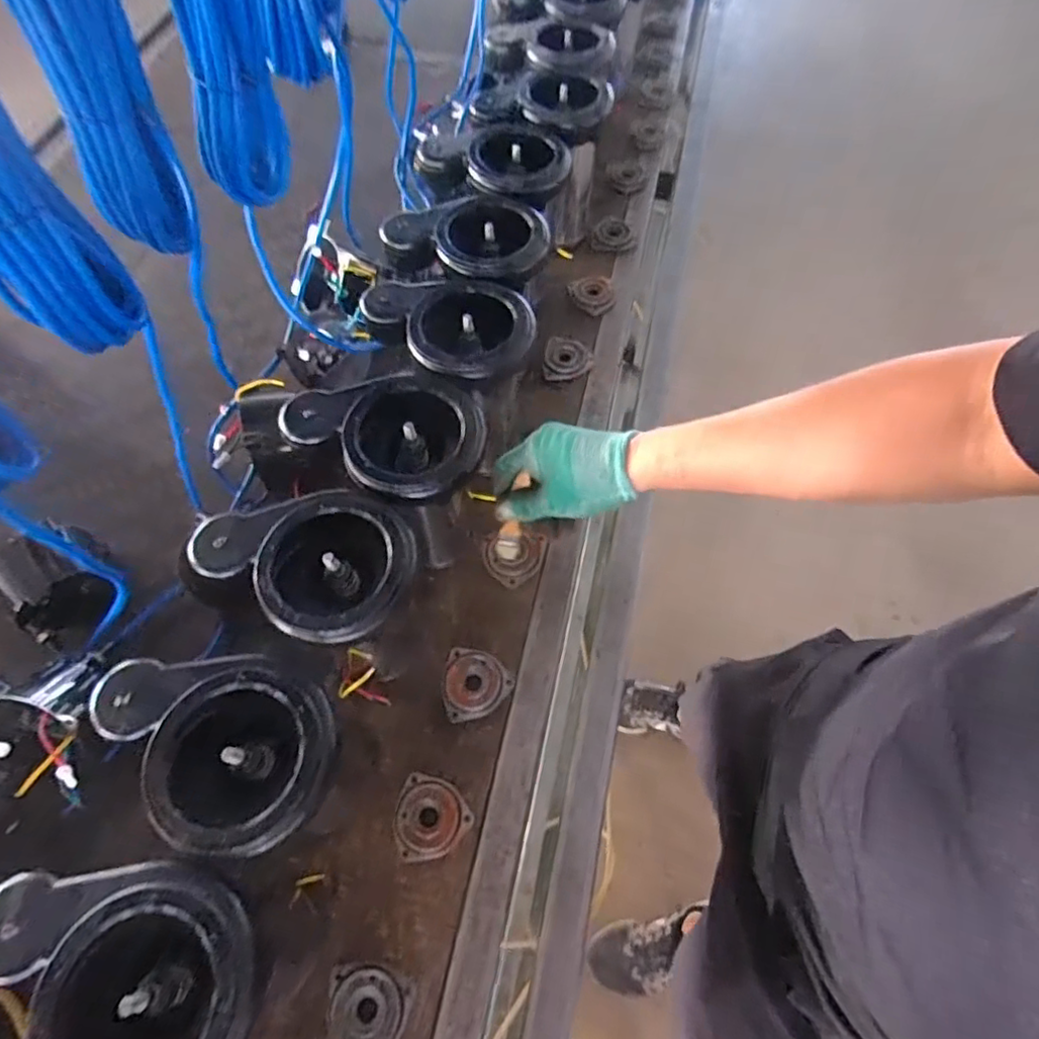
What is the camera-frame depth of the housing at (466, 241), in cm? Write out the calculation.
Edges: (379, 231), (553, 244)
Actual span across the line of sight ~ 18.4 cm
Span in pixels = sqrt((553 - 379)**2 + (244 - 231)**2) = 174 px
Focal length ~ 610 px
Distance from the camera = focal length * actual span / span in pixels = 610 * 18.4 / 174 = 64.5 cm
